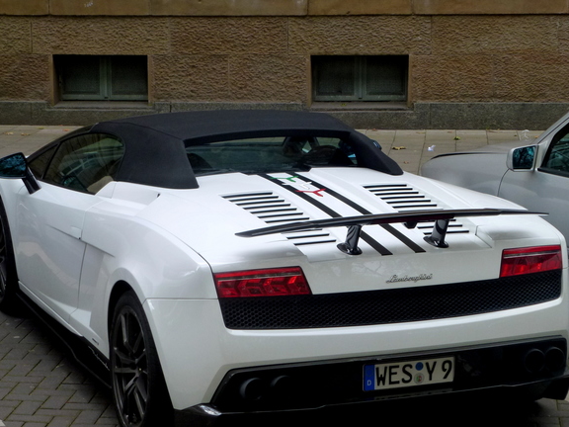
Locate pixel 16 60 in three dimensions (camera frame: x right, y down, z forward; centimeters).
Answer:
(-387, -220, 1387)

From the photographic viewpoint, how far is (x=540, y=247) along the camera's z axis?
12.6 ft

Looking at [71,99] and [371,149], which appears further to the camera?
[71,99]

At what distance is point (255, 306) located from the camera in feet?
11.4

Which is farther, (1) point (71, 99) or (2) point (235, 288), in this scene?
(1) point (71, 99)

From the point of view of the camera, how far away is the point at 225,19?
13355 millimetres

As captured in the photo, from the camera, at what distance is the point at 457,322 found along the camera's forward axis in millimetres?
3653

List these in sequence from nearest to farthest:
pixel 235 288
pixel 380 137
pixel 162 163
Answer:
pixel 235 288
pixel 162 163
pixel 380 137

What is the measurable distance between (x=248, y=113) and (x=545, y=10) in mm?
8617

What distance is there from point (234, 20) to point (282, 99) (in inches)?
50.2

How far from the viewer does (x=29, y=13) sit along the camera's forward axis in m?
13.6

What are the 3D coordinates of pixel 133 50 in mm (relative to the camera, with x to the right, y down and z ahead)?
(-2135, -2303, 13643)

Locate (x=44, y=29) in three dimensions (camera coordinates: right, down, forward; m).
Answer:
(-3.41, -2.62, 13.70)

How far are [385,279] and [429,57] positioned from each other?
1000 cm

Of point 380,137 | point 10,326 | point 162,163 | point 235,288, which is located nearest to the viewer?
point 235,288

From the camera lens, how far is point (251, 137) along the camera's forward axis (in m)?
4.83

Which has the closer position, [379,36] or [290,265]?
[290,265]

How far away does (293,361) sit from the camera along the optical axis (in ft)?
11.4

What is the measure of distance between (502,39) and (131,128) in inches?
357

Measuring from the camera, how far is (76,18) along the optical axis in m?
13.6

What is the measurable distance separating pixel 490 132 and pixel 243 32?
3654mm

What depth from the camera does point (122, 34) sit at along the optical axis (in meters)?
13.6

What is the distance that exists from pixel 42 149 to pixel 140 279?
7.78 feet
